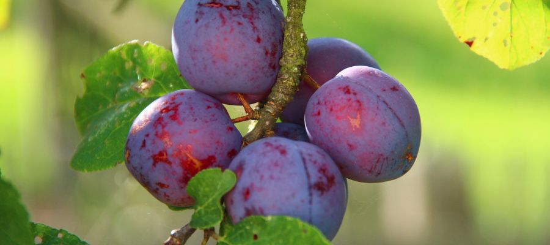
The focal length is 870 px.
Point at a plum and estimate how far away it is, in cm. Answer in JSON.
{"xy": [287, 184], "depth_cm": 28.0}
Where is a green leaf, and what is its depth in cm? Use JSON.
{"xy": [120, 99], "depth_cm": 37.9}
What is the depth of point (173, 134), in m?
0.310
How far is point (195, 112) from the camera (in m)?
0.314
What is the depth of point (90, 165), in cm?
36.5
